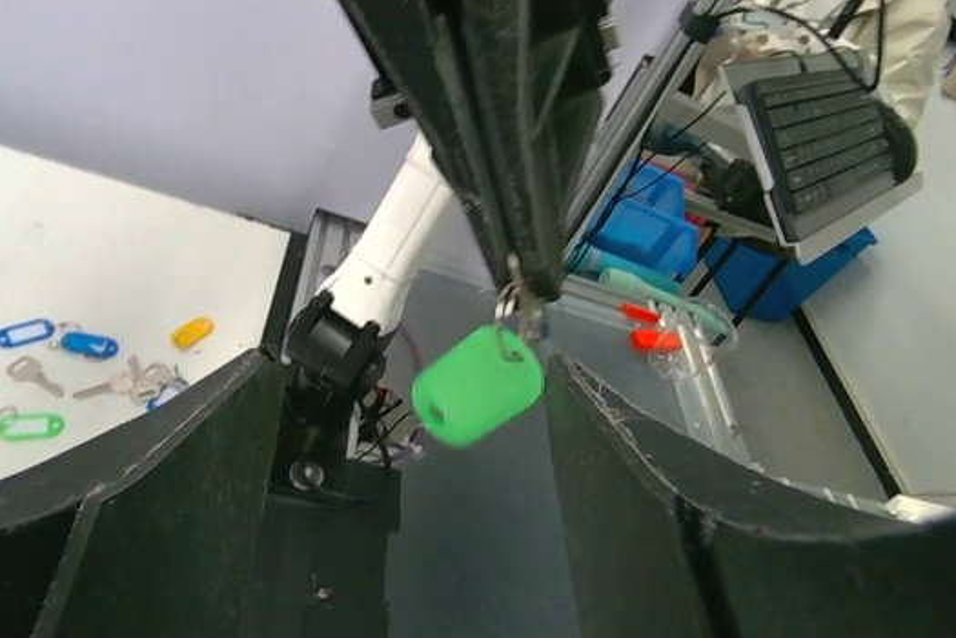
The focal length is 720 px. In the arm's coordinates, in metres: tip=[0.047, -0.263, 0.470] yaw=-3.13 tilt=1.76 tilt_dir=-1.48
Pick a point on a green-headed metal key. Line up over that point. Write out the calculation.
Green-headed metal key: pixel (478, 387)
Going straight down, the gripper lands: below the image
Error right in the image ≈ 0.022 m
Error up in the image ≈ 0.014 m
Image right, in the arm's axes = (cos(yaw), sin(yaw)) = (cos(-3.13), sin(-3.13)) = (-1.000, -0.012)
Image up, in the arm's axes = (-sin(yaw), cos(yaw)) = (0.012, -1.000)
Move = error right × image right + error up × image up = 0.022 × (-1.000, -0.012) + 0.014 × (0.012, -1.000) = (-0.022, -0.014) m
New position = tip + move = (0.047, -0.263) + (-0.022, -0.014) = (0.025, -0.277) m
Length of the move = √((-0.022)² + (-0.014)²) = 0.026 m
Lined up already (within 0.02 m)? 0.026 ≥ 0.02, so no
